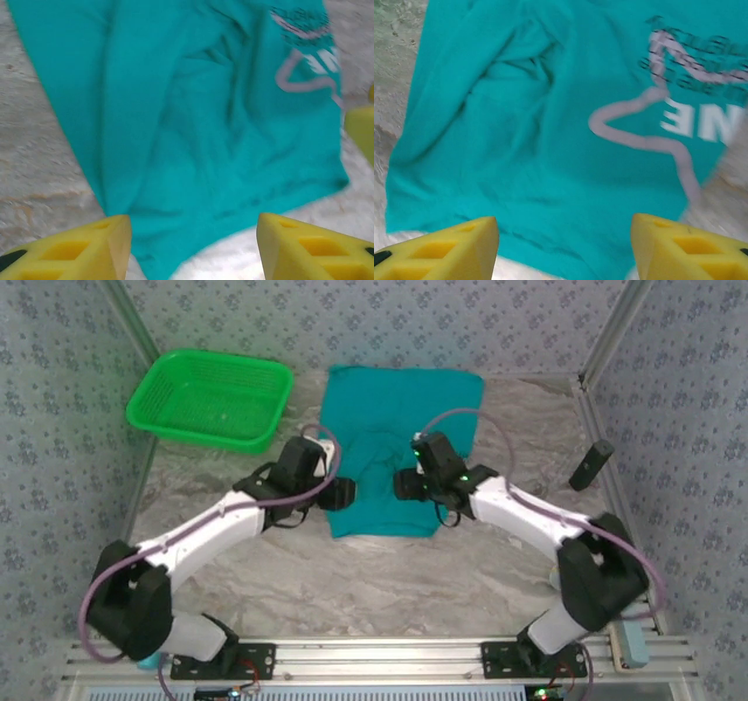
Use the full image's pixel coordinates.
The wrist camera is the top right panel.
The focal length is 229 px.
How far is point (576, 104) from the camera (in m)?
0.215
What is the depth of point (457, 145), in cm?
23.8
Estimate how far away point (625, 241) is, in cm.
18.3
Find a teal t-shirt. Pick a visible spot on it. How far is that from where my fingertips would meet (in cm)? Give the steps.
Where the fingertips would meet: pixel (564, 226), depth ≈ 9.3 cm
Teal t-shirt: pixel (520, 145), depth ≈ 21.9 cm
Forward = object depth - fingertip depth = 21.9 - 9.3 = 12.6 cm
Right of the fingertips ≈ -4.1 cm
Down from the fingertips ≈ -3.0 cm
Straight-line distance = sqrt(forward^2 + right^2 + down^2) = sqrt(12.6^2 + (-4.1)^2 + (-3.0)^2) = 13.6 cm
